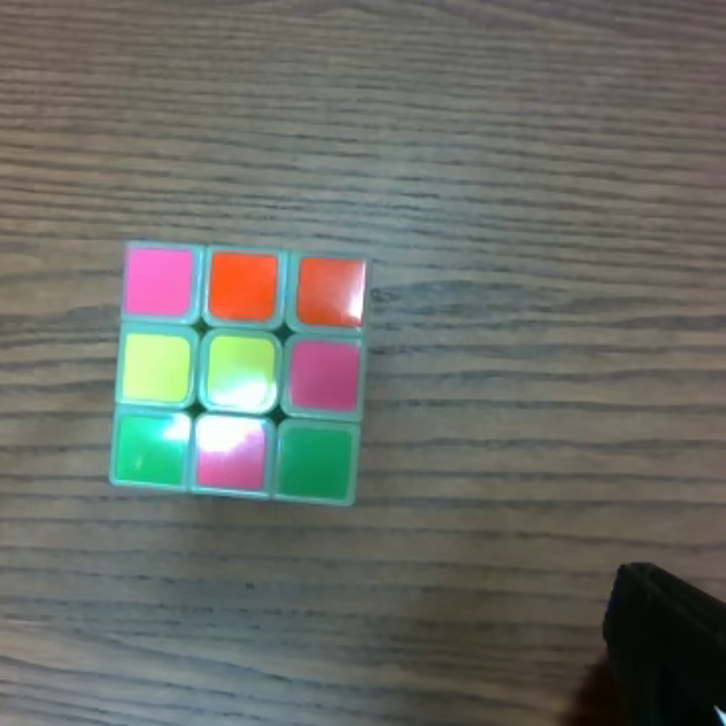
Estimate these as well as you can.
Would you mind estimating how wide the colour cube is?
The colour cube: about 5.5cm.
